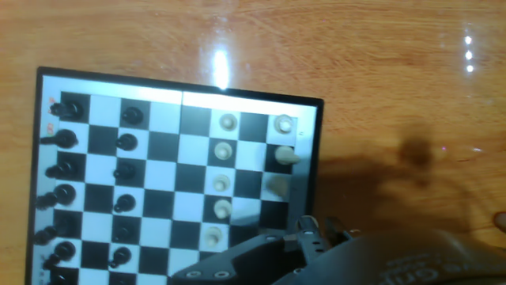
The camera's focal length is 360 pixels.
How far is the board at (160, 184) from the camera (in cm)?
27.7
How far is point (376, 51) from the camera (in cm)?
29.1
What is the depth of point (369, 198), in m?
0.299
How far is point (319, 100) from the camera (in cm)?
27.9
